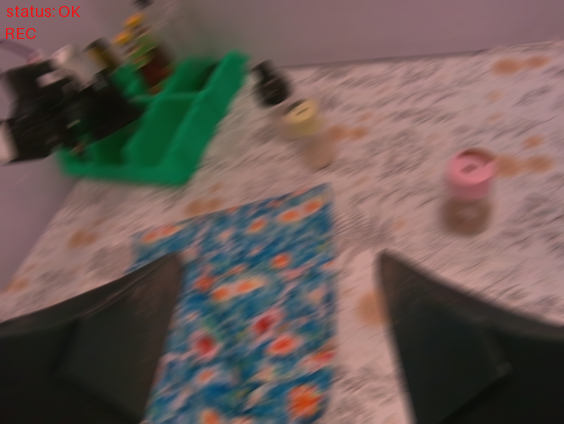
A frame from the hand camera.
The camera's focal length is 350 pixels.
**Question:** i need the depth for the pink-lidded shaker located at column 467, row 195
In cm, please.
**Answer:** 37.8 cm.

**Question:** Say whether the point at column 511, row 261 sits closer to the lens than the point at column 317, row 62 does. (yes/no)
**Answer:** Yes.

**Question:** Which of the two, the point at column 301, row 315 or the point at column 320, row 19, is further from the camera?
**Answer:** The point at column 320, row 19.

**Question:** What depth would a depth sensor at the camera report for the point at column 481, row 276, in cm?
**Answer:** 40.9 cm.

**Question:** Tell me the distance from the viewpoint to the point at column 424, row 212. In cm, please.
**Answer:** 47.7 cm.

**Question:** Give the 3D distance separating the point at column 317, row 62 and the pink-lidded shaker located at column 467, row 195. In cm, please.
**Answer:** 49.8 cm.

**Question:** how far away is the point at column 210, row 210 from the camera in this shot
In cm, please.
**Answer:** 61.9 cm.

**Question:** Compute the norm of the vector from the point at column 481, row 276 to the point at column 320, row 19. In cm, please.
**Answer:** 54.2 cm.

